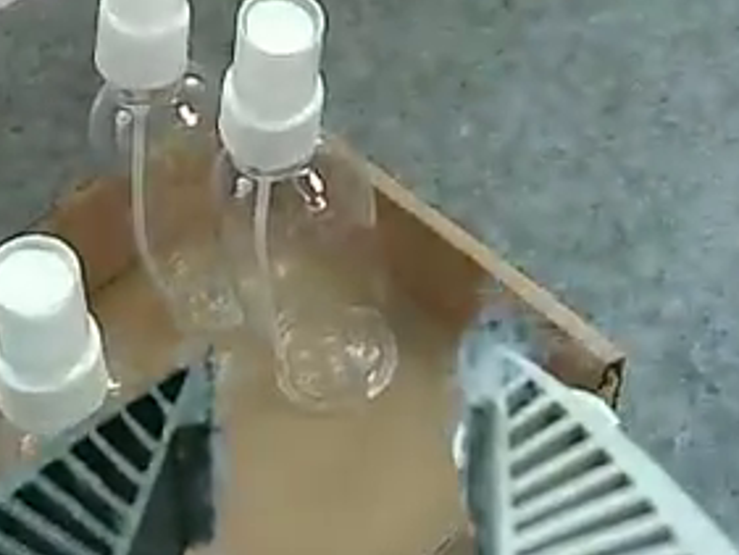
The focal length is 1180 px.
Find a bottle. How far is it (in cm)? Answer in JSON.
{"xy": [295, 206], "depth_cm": 28.3}
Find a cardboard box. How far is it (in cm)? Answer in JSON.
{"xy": [343, 503], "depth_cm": 32.8}
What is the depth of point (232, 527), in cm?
33.0
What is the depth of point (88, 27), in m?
0.471
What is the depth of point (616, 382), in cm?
29.8
